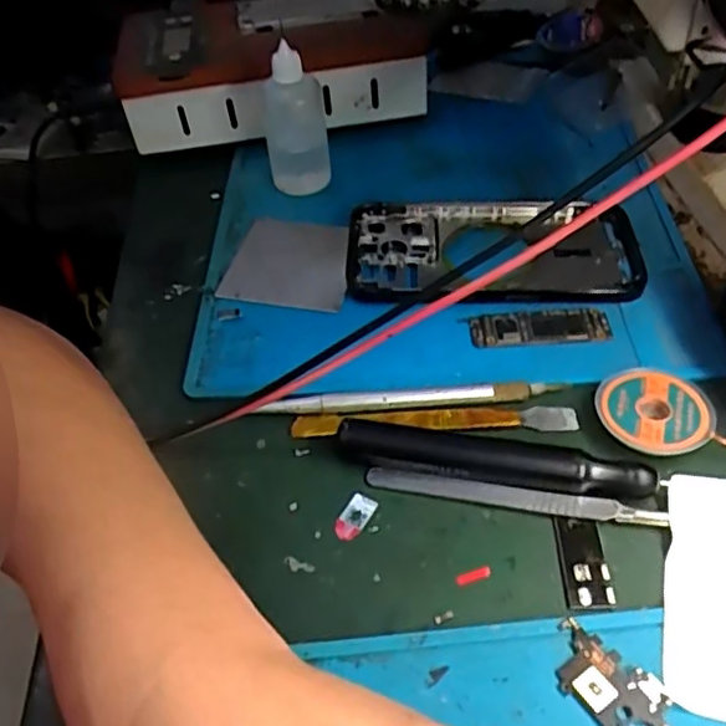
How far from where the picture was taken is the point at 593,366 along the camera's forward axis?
31.7 centimetres

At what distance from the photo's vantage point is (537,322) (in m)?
0.33

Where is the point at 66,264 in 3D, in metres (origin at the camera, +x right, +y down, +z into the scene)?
(-0.549, -0.183, 1.310)

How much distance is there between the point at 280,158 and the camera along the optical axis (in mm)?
404

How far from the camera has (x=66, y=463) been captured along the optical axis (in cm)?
22.1

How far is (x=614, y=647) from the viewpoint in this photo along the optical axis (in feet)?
0.77

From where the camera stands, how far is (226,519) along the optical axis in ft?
0.92

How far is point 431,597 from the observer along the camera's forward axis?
255 mm

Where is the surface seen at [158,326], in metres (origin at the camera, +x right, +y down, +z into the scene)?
(-0.102, -0.018, 0.352)

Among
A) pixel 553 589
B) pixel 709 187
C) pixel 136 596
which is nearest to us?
pixel 136 596

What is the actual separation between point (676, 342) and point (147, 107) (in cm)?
32.7

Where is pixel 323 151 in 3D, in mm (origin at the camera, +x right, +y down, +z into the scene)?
(-23, -124, 415)

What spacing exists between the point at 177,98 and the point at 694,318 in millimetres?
316

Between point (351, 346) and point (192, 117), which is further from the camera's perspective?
point (192, 117)

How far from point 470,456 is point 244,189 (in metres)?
0.23

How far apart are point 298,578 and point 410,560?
0.04 meters

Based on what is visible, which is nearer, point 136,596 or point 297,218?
point 136,596

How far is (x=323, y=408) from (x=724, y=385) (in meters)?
0.17

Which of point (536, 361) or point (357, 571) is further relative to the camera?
point (536, 361)

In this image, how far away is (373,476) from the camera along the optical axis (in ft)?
0.94

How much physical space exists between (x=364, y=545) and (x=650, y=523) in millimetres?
108

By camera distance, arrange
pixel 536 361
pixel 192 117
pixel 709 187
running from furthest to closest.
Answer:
pixel 192 117, pixel 709 187, pixel 536 361

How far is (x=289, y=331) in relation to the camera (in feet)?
1.14
